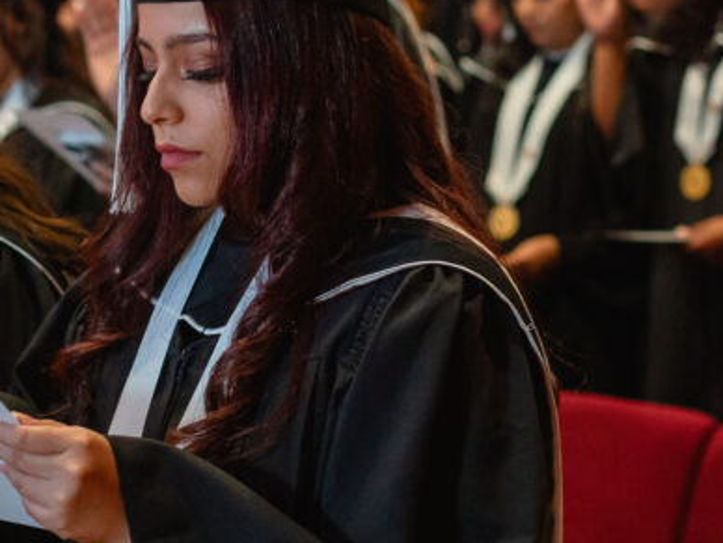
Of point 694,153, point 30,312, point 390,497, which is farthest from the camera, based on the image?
point 694,153

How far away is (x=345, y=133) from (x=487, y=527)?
44cm

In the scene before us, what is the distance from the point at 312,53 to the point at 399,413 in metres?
0.40

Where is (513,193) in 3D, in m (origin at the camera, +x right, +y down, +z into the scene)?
(0.53, -0.27, 6.68)

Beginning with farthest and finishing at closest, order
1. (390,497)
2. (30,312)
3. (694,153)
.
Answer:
(694,153), (30,312), (390,497)

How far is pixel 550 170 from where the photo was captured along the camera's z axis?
655cm

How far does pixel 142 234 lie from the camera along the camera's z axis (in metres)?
2.25

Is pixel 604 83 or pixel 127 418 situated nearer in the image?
pixel 127 418

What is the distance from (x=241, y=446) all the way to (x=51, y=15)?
11.0ft

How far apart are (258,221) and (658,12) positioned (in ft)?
16.5

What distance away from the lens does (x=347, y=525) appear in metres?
1.91

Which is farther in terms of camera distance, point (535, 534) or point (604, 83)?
point (604, 83)

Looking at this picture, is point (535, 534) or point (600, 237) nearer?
point (535, 534)

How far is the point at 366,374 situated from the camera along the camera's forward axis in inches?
75.6

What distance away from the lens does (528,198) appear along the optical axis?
21.8 ft

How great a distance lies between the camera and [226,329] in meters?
2.08

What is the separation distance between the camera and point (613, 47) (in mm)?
6215

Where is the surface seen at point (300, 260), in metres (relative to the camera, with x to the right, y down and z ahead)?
(-0.06, -0.01, 1.99)

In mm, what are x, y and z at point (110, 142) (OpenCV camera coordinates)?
(-521, -267, 3970)

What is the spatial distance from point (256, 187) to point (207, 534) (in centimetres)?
38

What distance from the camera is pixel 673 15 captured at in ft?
20.8

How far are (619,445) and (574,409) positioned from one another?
4.1 inches

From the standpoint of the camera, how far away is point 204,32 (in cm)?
204
